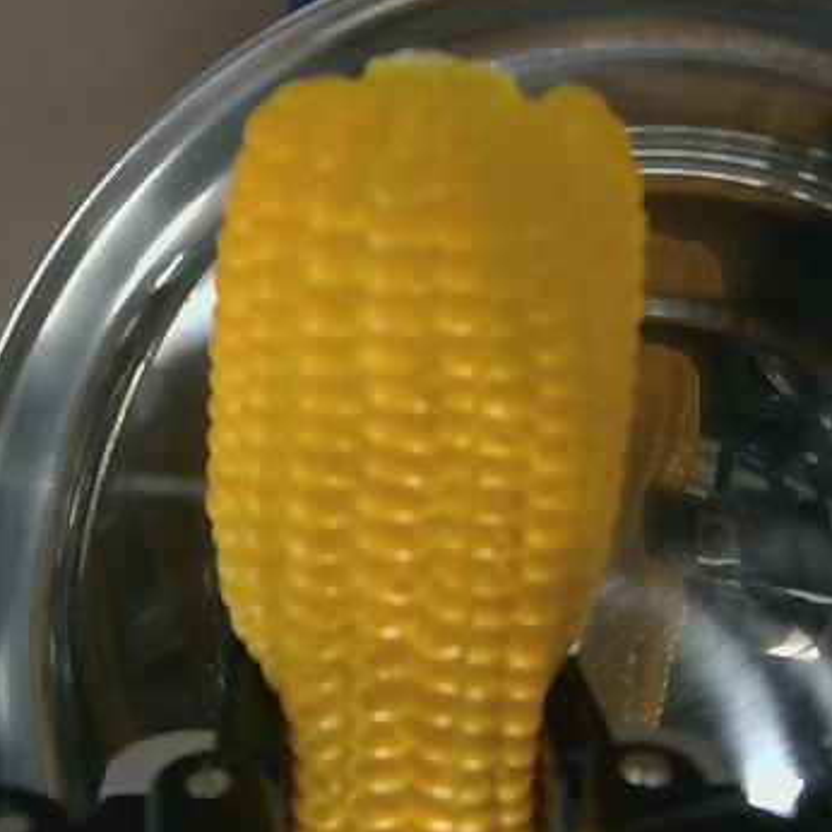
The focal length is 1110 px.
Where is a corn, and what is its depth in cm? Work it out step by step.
Pixel: (434, 236)
Endpoints: (210, 450), (621, 466)
Size in pixels = √((621 - 210)² + (466 - 450)²) = 411 px
Physical size ≈ 4.8 cm
Depth = focal length × physical size / size in pixels = 1110 × 4.8 / 411 = 13.0 cm
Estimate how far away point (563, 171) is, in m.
0.123
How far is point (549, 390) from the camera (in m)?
0.120
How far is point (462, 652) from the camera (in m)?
0.124
